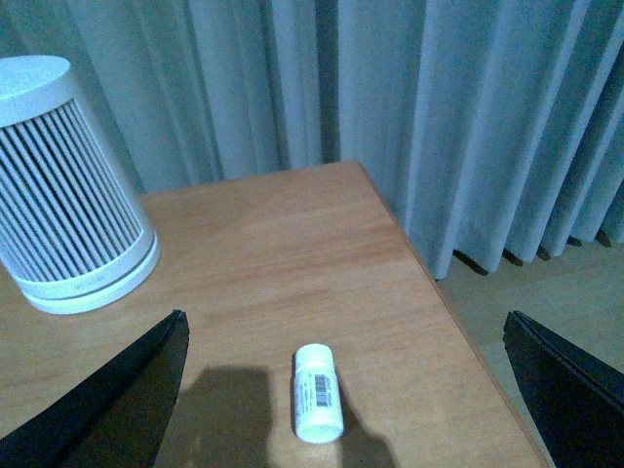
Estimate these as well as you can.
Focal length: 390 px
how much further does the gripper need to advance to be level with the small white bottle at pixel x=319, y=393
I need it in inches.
3.2

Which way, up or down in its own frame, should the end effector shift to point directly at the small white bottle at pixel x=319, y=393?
down

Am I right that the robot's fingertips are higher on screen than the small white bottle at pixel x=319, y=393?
yes

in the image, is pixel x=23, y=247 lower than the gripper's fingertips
no

